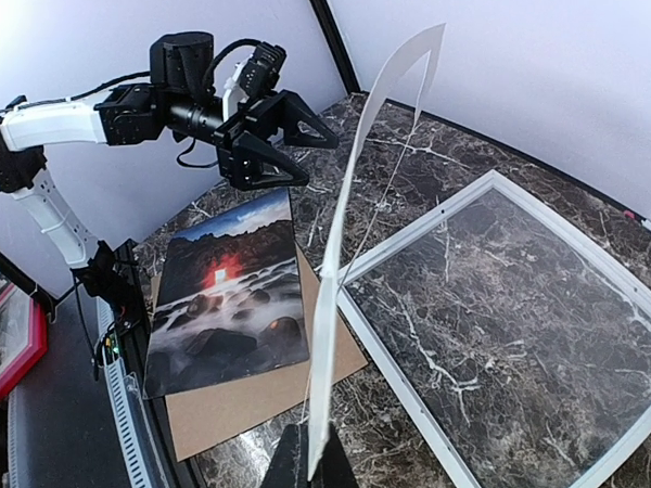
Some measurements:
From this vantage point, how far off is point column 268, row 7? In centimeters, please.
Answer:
76.0 cm
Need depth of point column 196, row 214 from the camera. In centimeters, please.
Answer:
81.1 cm
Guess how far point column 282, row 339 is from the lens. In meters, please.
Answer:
0.513 m
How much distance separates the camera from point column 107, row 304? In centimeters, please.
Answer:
71.5 cm
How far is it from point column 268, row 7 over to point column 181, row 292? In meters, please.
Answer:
0.680 m
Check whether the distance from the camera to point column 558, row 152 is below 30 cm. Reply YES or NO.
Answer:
NO
